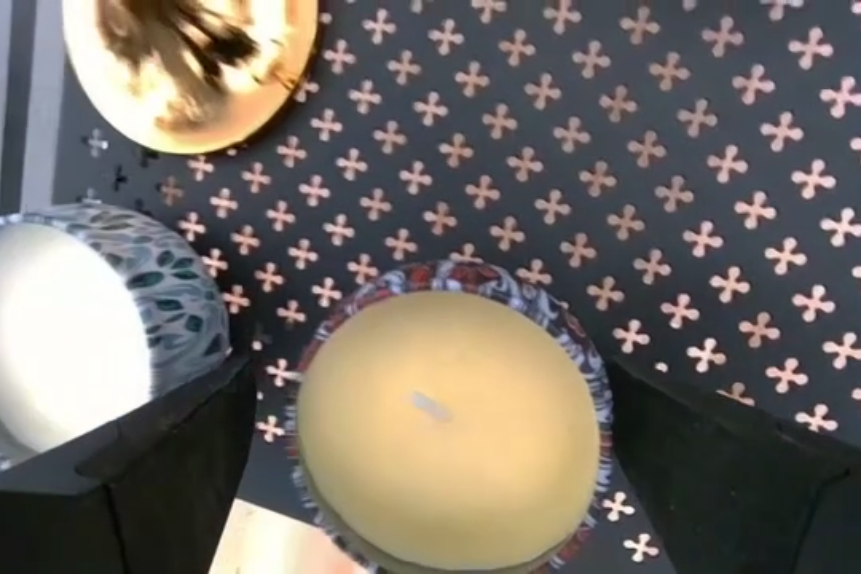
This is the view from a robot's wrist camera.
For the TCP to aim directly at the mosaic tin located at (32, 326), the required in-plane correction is 88mm to the left and 10mm up.
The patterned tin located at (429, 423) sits 16mm from the gripper's fingertips.
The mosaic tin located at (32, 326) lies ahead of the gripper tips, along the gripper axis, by 6mm.
